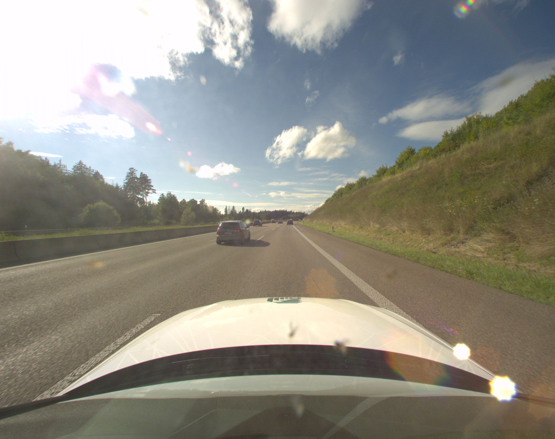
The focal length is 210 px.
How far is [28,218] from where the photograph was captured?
3372 cm

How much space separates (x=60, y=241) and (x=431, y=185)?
26288mm

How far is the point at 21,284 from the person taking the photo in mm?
5246

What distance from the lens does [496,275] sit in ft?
17.0

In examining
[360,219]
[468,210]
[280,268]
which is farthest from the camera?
[360,219]

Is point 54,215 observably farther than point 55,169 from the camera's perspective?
No

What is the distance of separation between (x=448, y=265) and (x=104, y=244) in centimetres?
1647

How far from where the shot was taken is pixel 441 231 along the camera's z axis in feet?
36.6

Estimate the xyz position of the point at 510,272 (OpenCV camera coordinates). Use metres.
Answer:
(5.78, 1.35, 5.23)

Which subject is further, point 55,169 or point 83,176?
point 83,176

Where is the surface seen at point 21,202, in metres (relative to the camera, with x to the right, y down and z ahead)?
(-47.37, -2.92, 37.82)

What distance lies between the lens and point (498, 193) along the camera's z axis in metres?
10.5

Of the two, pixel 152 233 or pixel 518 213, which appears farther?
pixel 152 233

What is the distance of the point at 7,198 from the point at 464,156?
213ft

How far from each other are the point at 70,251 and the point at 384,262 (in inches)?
556

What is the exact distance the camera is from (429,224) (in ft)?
39.7

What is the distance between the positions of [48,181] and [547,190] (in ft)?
231

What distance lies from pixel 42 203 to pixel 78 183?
561 inches

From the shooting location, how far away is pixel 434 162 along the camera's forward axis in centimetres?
2584

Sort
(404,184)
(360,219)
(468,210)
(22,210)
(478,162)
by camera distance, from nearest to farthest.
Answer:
(468,210) → (478,162) → (360,219) → (404,184) → (22,210)

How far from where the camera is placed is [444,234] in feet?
36.2

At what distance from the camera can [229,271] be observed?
631cm

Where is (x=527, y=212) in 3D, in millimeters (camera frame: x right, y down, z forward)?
(9094, -209, 7670)
